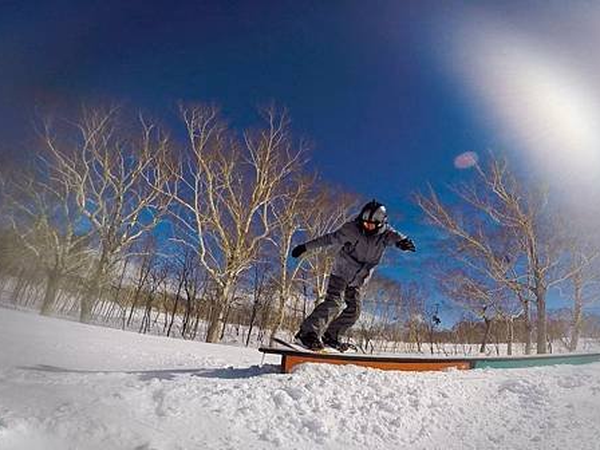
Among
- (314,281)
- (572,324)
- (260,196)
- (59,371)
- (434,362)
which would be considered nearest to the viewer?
(59,371)

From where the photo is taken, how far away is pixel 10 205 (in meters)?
2.89

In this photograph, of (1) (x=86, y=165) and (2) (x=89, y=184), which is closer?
(1) (x=86, y=165)

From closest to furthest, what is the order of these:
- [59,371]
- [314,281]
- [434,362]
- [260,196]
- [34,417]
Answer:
[34,417] → [59,371] → [434,362] → [260,196] → [314,281]

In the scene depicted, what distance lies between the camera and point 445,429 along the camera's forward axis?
1.69 m

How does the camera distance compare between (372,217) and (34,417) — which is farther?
(372,217)

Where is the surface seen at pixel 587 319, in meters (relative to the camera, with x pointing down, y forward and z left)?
(1.32, 4.19, -4.02)

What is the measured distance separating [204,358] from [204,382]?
195cm

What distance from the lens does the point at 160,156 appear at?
8.55 m

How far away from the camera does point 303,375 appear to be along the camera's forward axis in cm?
217

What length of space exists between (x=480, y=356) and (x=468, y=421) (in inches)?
61.1

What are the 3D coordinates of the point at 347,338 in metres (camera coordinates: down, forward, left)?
(1.32, 3.75, -0.57)

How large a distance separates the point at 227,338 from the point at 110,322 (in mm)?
8271

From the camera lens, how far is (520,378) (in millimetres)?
2384

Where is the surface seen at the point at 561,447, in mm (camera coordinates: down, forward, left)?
(1108, 1501, -1303)

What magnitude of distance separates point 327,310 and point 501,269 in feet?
18.0

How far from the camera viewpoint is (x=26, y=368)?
2037 mm

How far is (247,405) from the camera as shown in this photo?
5.78 feet

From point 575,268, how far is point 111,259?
11.2 metres

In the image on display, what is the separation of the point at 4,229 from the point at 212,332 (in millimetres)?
7597

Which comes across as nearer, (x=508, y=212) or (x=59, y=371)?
(x=59, y=371)

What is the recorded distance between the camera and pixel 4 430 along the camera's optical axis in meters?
1.30

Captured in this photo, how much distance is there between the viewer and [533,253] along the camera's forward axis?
5.69 m
